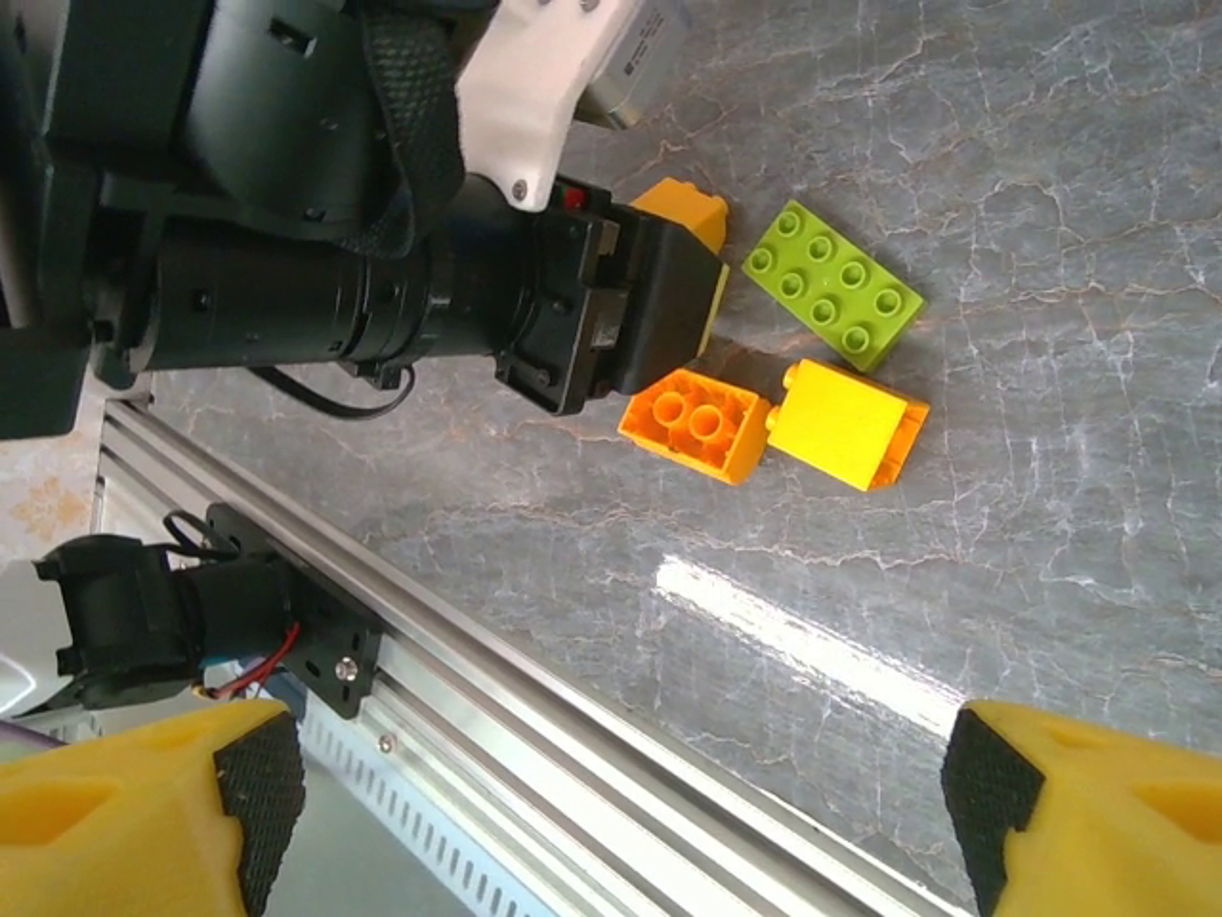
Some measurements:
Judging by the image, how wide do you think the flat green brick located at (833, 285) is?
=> 0.031 m
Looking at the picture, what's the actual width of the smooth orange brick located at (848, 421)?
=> 0.046 m
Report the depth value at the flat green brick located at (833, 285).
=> 0.267 m
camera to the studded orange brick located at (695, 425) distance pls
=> 0.277 m
